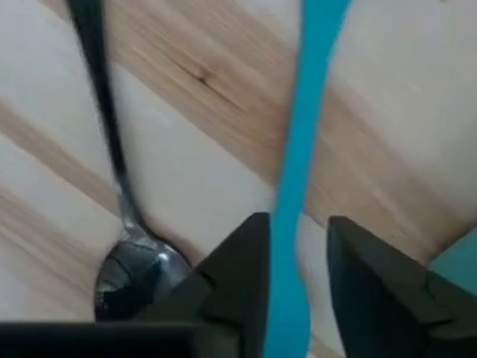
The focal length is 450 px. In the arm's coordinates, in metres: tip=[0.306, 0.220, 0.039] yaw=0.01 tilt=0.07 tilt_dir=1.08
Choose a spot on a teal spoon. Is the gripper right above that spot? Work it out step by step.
Teal spoon: pixel (303, 114)
Spot straight below the gripper: (285, 169)
Gap right in the picture: about 0.005 m
Gap up in the picture: about 0.020 m
Picture right, in the arm's axes = (cos(yaw), sin(yaw)) = (cos(0.01), sin(0.01)) = (1.000, 0.010)
Picture up, in the arm's axes = (-sin(yaw), cos(yaw)) = (-0.010, 1.000)
Move = gap right * picture right + gap up * picture up = 0.005 * (1.000, 0.010) + 0.020 * (-0.010, 1.000) = (0.005, 0.020) m
Goal = tip + move = (0.306, 0.220) + (0.005, 0.020) = (0.311, 0.240) m
Length of the move = sqrt(0.005^2 + 0.020^2) = 0.021 m
Lined up (within 0.02 m)? 0.021 >= 0.02, so no
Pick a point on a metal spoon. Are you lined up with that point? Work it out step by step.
Metal spoon: pixel (100, 101)
Spot straight below the gripper: (285, 169)
Gap right in the picture: about -0.061 m
Gap up in the picture: about 0.025 m
Picture right, in the arm's axes = (cos(yaw), sin(yaw)) = (cos(0.01), sin(0.01)) = (1.000, 0.010)
Picture up, in the arm's axes = (-sin(yaw), cos(yaw)) = (-0.010, 1.000)
Move = gap right * picture right + gap up * picture up = -0.061 * (1.000, 0.010) + 0.025 * (-0.010, 1.000) = (-0.061, 0.024) m
Goal = tip + move = (0.306, 0.220) + (-0.061, 0.024) = (0.245, 0.244) m
Length of the move = sqrt((-0.061)^2 + 0.024^2) = 0.066 m
Lined up (within 0.02 m)? 0.066 >= 0.02, so no
